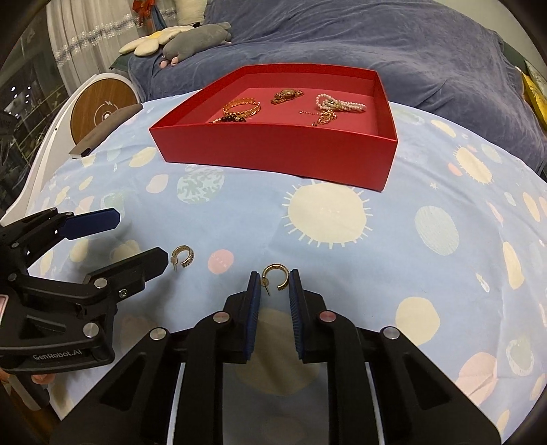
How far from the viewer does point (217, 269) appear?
0.137 meters

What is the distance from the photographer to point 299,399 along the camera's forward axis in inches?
3.24

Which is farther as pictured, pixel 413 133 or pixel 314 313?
pixel 413 133

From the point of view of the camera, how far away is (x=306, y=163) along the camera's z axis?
0.163m

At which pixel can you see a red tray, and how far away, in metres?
[273,150], 0.164 metres

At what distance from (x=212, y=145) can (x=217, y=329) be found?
6.27 inches

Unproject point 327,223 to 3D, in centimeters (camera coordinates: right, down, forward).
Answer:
(3.9, 0.1, 14.9)

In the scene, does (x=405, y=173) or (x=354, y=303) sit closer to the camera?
(x=354, y=303)

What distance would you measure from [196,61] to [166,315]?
1094mm

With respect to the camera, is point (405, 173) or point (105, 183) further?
point (105, 183)

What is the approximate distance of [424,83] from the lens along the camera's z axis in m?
0.462

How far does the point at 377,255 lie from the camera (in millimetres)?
129

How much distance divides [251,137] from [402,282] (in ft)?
0.507

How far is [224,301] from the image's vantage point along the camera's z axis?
0.123 metres

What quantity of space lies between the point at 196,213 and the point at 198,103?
7.11 inches

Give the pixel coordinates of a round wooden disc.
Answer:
(102, 109)

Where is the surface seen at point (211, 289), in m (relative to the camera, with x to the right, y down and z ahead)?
(-0.041, 0.044, 0.129)

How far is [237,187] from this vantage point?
0.180 meters

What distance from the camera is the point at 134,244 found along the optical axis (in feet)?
0.514
